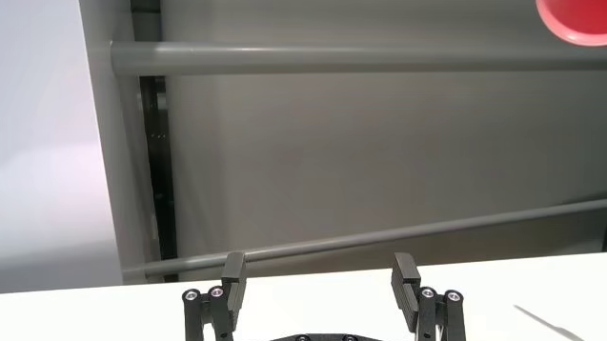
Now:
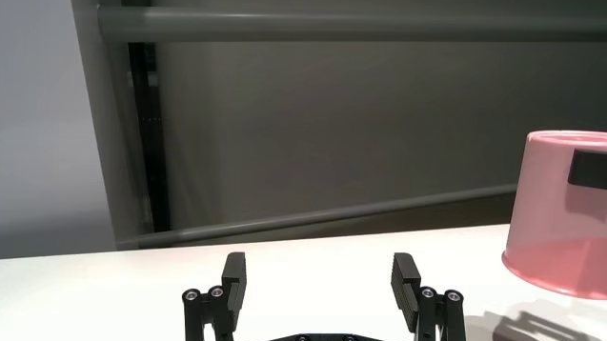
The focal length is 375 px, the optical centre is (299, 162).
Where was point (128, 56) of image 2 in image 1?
[138, 84]
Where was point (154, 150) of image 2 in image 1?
[162, 177]
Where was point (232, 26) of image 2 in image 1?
[239, 59]
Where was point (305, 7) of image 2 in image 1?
[311, 38]
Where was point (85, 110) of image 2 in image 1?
[95, 142]
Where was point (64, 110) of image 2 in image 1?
[75, 143]
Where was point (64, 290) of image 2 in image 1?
[68, 324]
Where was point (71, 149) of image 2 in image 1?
[81, 180]
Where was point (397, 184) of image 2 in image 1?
[405, 211]
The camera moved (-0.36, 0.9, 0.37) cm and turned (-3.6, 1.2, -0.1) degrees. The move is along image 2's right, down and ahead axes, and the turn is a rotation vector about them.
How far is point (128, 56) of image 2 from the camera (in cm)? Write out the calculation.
Match in image 1: (138, 84)
Lens distortion: small
With the camera's turn undone = (138, 84) rotated by (3.6, -1.2, 0.1) degrees = (126, 58)
Shift in x = 126 - 128 = -2 px, too small to triangulate
Depth by eye ~ 72.1 cm
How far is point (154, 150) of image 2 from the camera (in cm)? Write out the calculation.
Match in image 1: (162, 177)
Lens distortion: small
With the camera's turn undone = (162, 177) rotated by (3.6, -1.2, 0.1) degrees = (153, 153)
Shift in y = 153 - 150 = 3 px, too small to triangulate
Depth by eye ~ 81.4 cm
